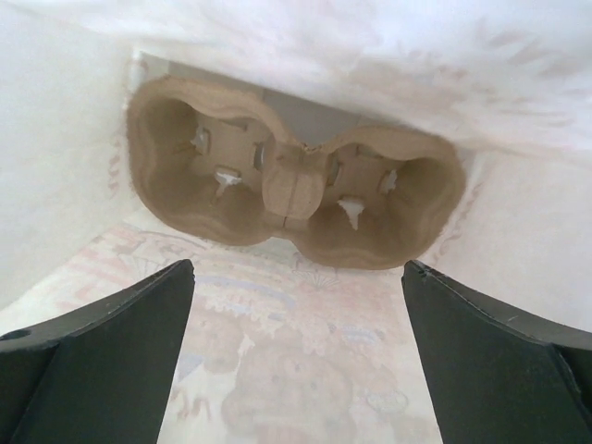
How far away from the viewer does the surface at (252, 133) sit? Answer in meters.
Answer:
0.266
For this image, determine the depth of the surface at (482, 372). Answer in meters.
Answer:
0.085
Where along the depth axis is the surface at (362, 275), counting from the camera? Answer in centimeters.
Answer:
31.0
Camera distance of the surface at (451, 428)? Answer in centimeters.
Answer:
10.2
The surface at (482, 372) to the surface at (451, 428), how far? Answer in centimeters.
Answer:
2.9
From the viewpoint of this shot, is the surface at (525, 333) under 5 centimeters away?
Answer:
Nope.
